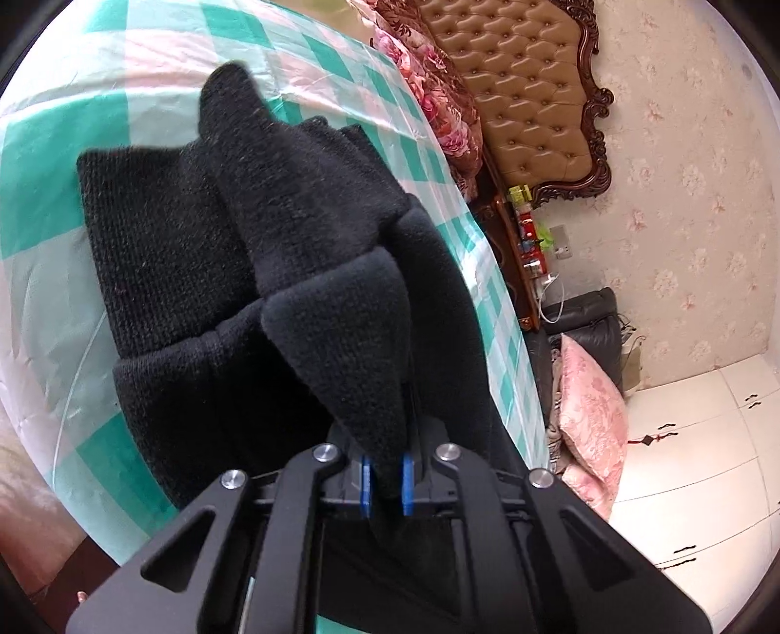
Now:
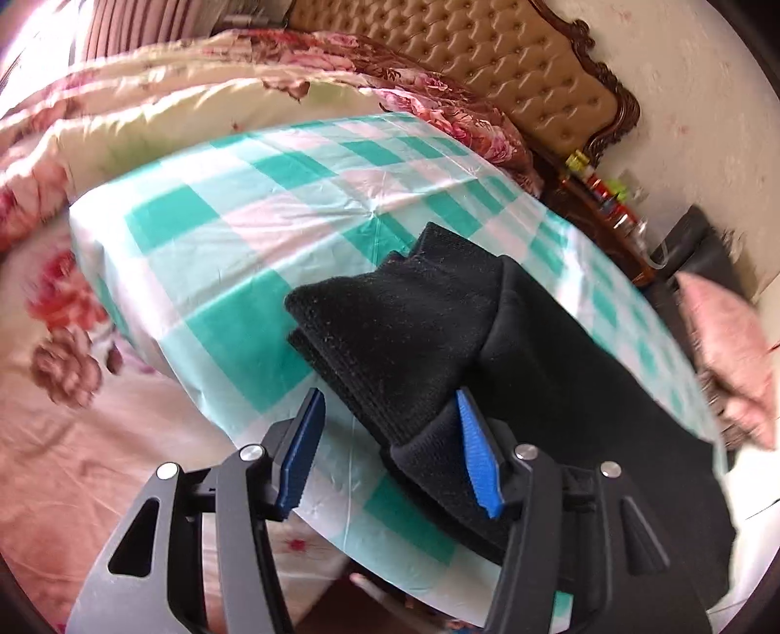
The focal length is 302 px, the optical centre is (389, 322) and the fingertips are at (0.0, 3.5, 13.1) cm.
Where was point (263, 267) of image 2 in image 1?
[118, 88]
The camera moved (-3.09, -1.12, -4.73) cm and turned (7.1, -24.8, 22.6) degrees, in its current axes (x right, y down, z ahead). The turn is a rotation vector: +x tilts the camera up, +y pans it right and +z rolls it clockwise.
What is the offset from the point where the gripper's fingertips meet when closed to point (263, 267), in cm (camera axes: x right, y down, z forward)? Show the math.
In image 1: (118, 88)
Lens distortion: too large to triangulate
Depth ≈ 15.2 cm
Right of the camera ≈ -6.8 cm
Down from the camera ≈ -3.0 cm
Offset = (right, down, depth) - fingertips = (-6.8, -3.0, 15.2) - (0.0, 3.5, 13.1) = (-6.8, -6.5, 2.1) cm
Is that point where the fingertips would close? no
